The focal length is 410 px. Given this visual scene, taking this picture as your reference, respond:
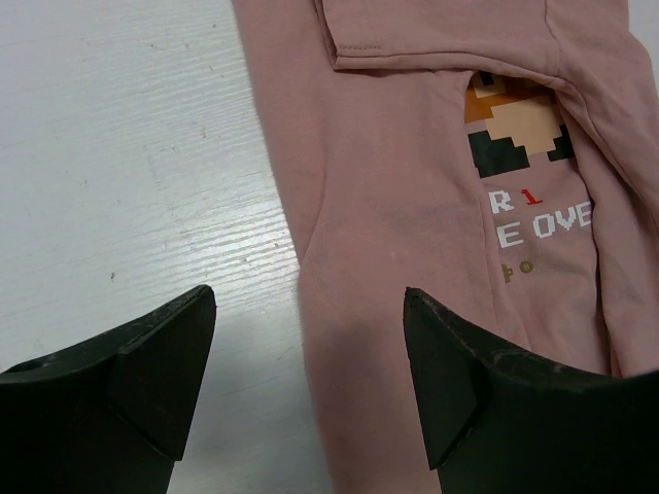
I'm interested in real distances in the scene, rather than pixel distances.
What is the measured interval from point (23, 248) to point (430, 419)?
21.1 cm

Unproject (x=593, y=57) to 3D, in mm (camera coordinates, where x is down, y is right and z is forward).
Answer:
(-118, 166, 244)

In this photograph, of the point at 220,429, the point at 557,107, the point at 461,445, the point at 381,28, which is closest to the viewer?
the point at 461,445

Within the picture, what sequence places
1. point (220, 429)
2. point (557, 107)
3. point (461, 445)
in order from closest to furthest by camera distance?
point (461, 445) < point (220, 429) < point (557, 107)

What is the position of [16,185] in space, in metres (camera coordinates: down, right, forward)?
(-0.034, -0.159, 0.208)

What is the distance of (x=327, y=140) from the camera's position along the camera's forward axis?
0.726 feet

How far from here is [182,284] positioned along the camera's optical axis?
21.1 centimetres

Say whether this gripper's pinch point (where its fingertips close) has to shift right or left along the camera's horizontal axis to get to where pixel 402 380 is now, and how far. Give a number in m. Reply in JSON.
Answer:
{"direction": "right", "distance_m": 0.047}

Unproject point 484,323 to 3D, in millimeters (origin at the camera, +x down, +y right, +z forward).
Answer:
(40, 89, 221)

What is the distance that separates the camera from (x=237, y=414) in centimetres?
20.6

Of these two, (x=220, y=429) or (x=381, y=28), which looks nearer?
(x=220, y=429)

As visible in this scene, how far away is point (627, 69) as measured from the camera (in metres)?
0.24

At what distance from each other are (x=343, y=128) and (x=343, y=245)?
6.6cm

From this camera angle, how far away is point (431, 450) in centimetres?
10.9

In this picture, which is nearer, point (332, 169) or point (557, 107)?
point (332, 169)

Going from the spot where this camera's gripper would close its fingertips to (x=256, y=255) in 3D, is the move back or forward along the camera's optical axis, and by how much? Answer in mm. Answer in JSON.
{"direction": "forward", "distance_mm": 69}

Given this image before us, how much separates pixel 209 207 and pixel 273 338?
3.07 inches

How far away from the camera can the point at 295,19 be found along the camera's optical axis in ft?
0.77

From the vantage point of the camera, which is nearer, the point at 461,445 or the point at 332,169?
the point at 461,445

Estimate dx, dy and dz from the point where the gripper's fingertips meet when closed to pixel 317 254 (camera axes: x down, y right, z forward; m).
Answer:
(-0.015, 0.003, 0.060)

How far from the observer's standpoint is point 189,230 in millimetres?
216

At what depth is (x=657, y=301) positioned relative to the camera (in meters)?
0.22

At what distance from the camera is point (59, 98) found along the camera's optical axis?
0.712 feet

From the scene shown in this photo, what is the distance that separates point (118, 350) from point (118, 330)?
1.5 centimetres

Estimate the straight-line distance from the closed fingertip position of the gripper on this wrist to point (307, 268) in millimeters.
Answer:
59

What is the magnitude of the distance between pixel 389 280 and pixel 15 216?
198 millimetres

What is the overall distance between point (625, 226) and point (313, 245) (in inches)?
6.99
